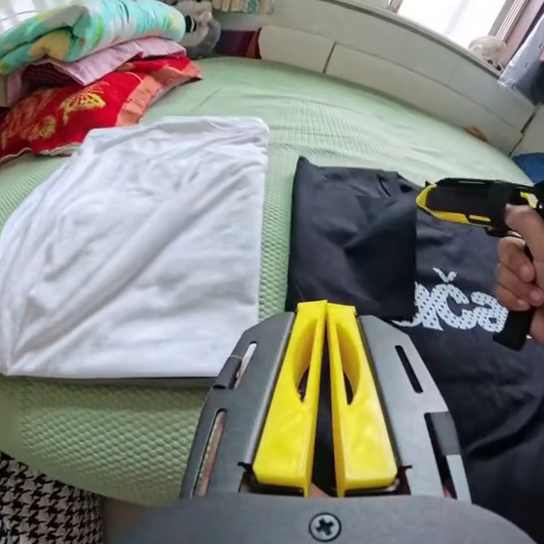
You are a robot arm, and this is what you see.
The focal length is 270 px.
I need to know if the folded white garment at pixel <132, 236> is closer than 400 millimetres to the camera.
Yes
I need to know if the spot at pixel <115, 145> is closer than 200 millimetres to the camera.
No
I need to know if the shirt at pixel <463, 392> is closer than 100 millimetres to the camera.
No
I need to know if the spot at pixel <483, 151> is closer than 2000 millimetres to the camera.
Yes
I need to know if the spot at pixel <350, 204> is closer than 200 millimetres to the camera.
No
